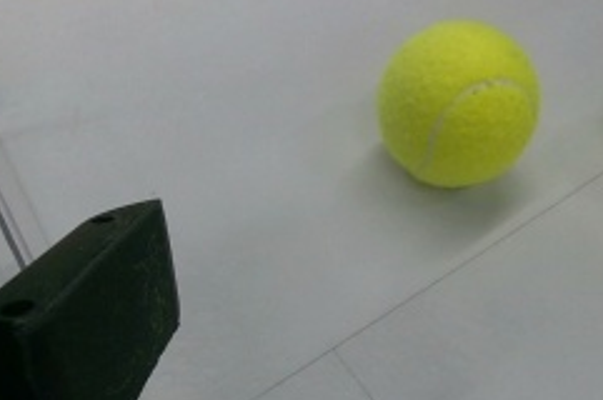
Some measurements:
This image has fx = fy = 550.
Determine the physical width of the fuzzy yellow-green tennis ball @ column 459, row 83. 6.2 centimetres
depth of the fuzzy yellow-green tennis ball @ column 459, row 83 19.6 centimetres
